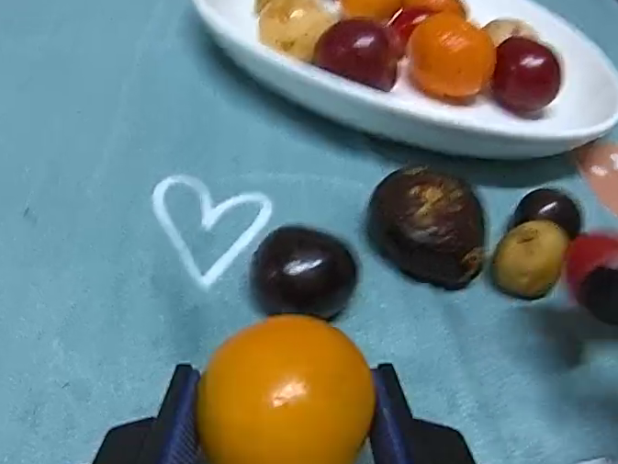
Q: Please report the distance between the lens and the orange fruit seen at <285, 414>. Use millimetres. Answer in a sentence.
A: The orange fruit seen at <285, 414> appears at a camera distance of 98 mm.
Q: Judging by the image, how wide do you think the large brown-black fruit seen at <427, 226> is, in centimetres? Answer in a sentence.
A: A grasp on the large brown-black fruit seen at <427, 226> requires a jaw opening of about 4.2 cm.
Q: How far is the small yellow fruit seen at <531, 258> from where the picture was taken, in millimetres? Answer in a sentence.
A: Relative to the camera, the small yellow fruit seen at <531, 258> sits at a depth of 181 mm.
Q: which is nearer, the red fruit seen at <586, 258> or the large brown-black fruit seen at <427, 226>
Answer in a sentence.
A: Between the large brown-black fruit seen at <427, 226> and the red fruit seen at <586, 258>, the nearer to the camera turns out to be the red fruit.
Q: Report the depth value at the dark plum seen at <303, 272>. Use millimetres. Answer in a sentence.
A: From the lens, the dark plum seen at <303, 272> is about 160 mm away.
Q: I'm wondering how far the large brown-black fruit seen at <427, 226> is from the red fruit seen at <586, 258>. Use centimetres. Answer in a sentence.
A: Measured in 3D, the distance from the red fruit seen at <586, 258> to the large brown-black fruit seen at <427, 226> is 5.4 cm.
